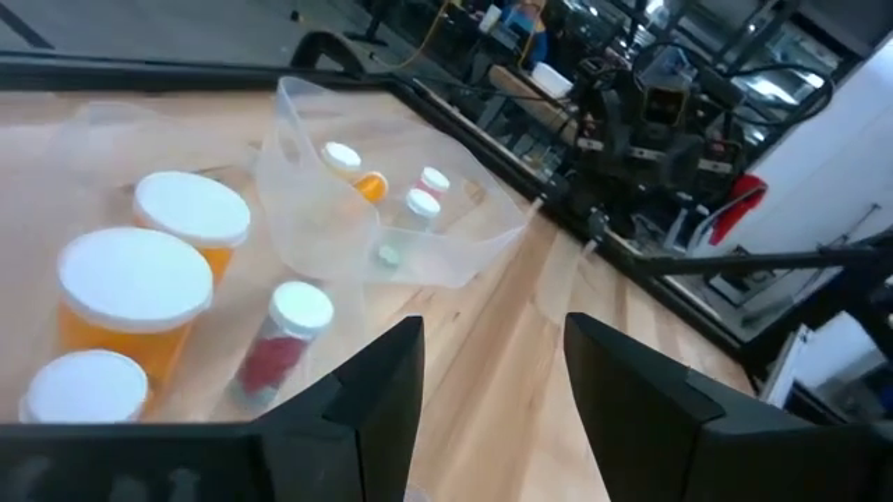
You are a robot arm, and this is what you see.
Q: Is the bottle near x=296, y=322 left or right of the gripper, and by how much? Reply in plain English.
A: With respect to the gripper tips, the lateral displacement of the bottle near x=296, y=322 is 7.4 centimeters to the left.
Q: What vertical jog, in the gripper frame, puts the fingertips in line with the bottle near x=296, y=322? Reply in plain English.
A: The gripper's vertical error to the bottle near x=296, y=322, expressed in its own frame, is 3.4 centimeters down.
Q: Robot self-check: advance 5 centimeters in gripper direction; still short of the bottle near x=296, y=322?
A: Yes
